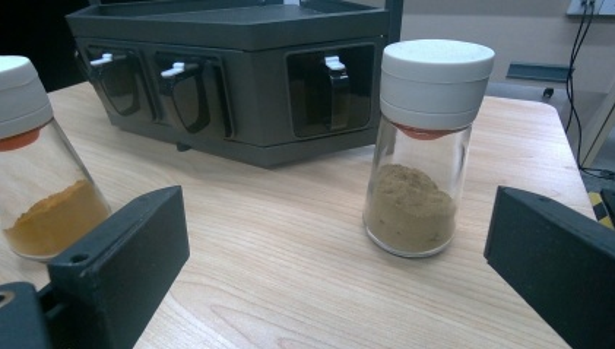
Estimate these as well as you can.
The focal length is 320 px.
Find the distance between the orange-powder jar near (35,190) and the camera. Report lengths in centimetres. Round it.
I'd estimate 22 cm.
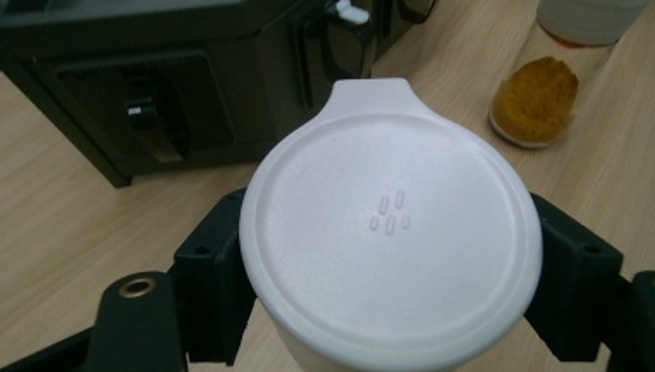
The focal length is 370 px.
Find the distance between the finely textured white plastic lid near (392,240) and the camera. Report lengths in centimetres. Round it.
I'd estimate 7 cm.
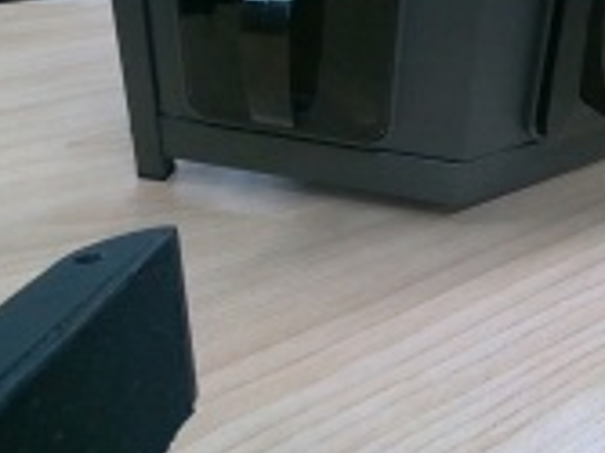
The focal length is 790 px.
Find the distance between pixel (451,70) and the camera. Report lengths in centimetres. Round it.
I'd estimate 33 cm.
